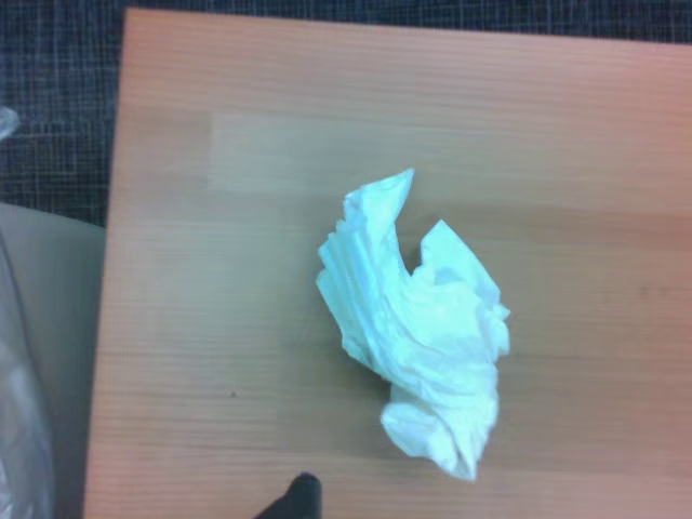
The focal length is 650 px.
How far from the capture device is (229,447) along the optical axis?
9.16 inches

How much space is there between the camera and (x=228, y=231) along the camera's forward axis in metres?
0.239

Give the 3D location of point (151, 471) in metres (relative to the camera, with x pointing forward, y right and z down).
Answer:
(0.232, -0.072, 0.074)

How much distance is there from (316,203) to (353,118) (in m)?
0.035

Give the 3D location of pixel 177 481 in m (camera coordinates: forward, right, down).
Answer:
(0.233, -0.063, 0.078)

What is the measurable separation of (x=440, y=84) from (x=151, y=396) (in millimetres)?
156

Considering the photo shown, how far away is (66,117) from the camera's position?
695 millimetres

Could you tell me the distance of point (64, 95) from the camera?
0.696m

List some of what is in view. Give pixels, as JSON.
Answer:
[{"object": "tissue", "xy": [416, 325]}]

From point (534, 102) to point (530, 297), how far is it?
0.075 meters

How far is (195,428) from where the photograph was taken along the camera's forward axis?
233 millimetres

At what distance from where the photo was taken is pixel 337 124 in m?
0.243

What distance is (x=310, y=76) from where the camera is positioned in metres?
0.243

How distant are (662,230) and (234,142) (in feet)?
0.542

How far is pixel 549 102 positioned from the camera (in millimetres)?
248
